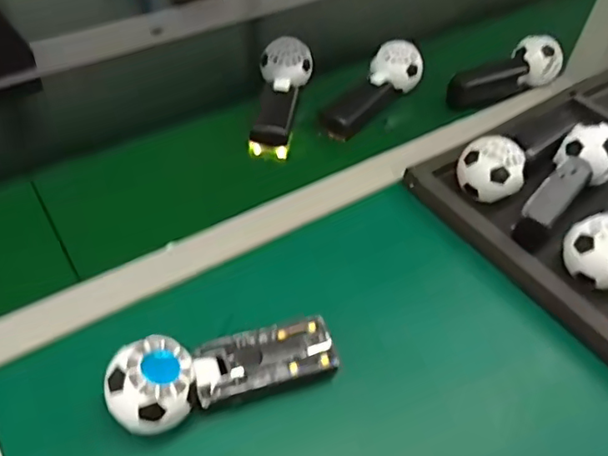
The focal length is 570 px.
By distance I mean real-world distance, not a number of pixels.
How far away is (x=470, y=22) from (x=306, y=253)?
95.5 cm

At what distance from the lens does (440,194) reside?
58.4 centimetres

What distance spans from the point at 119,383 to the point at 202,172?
37.2 cm

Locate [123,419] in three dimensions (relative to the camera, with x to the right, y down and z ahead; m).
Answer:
(-0.122, 0.129, 0.378)

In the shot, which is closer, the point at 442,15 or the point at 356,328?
the point at 356,328

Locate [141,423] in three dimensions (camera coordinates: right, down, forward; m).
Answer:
(-0.109, 0.130, 0.376)

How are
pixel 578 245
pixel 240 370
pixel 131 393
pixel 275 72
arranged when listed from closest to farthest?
pixel 131 393 → pixel 240 370 → pixel 578 245 → pixel 275 72

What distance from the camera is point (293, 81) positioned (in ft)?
2.32

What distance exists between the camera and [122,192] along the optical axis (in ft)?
2.21

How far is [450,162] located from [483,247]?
3.98 inches

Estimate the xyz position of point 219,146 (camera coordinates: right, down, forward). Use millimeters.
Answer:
(-107, -103, 715)

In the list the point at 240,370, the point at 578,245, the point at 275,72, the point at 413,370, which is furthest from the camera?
the point at 275,72

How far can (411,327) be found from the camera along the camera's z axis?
2.084 feet

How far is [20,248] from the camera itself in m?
0.58

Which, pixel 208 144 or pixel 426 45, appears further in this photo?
pixel 426 45

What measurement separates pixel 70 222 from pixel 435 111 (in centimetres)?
47.4

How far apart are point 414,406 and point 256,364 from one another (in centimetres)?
26.6

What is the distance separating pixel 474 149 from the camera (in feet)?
1.90

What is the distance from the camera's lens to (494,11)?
1.32 metres

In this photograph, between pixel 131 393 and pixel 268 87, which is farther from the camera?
pixel 268 87

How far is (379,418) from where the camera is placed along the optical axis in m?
0.64

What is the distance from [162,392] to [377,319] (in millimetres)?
323

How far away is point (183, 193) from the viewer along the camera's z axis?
0.70 metres
